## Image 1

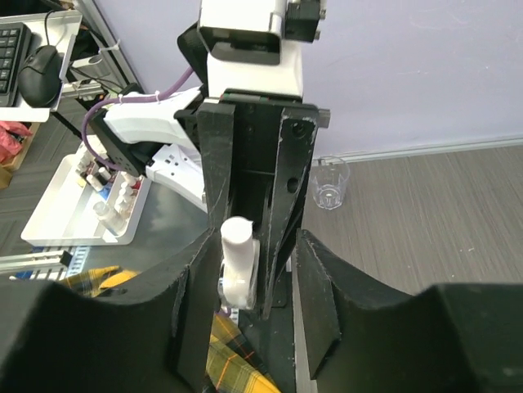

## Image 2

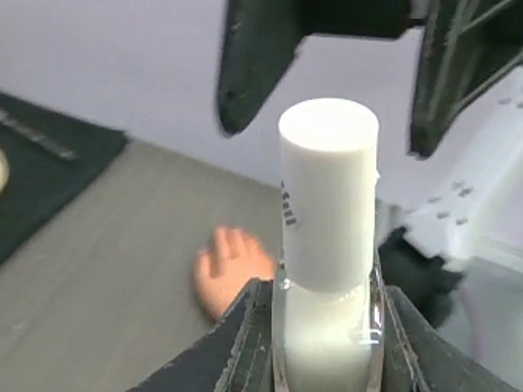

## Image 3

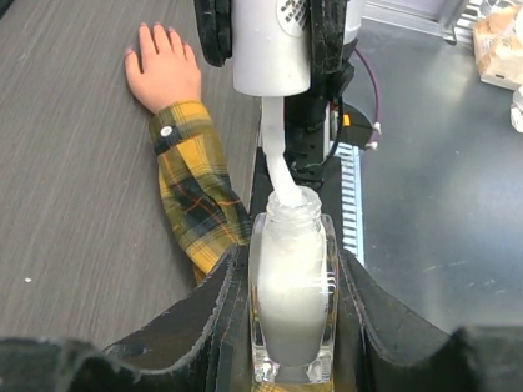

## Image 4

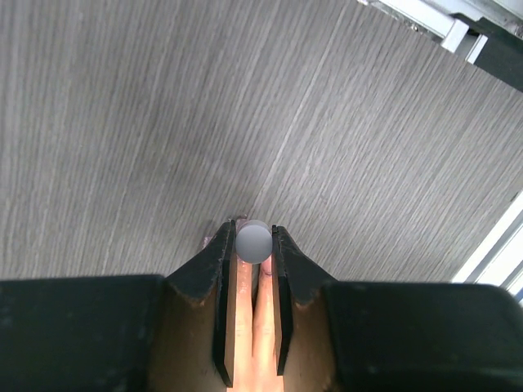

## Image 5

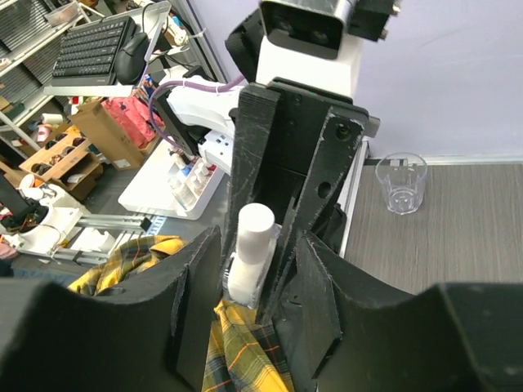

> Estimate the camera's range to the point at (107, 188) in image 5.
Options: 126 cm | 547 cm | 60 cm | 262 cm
262 cm
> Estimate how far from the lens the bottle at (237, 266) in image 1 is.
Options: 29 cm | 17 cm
17 cm
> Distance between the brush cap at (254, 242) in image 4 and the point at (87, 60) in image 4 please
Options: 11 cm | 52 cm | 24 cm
11 cm
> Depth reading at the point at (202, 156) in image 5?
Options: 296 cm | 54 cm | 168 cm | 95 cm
54 cm
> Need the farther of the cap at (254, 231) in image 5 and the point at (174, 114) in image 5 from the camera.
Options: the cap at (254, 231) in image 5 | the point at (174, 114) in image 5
the point at (174, 114) in image 5
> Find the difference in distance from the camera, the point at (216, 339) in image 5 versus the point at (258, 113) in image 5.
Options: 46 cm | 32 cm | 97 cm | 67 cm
32 cm
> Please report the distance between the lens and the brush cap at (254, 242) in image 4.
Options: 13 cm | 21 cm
13 cm
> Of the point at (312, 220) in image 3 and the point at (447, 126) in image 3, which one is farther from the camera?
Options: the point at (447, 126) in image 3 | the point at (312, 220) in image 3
the point at (447, 126) in image 3
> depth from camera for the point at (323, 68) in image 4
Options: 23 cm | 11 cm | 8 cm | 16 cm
16 cm
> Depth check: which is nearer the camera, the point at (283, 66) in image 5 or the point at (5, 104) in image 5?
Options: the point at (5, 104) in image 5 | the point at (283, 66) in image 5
the point at (283, 66) in image 5
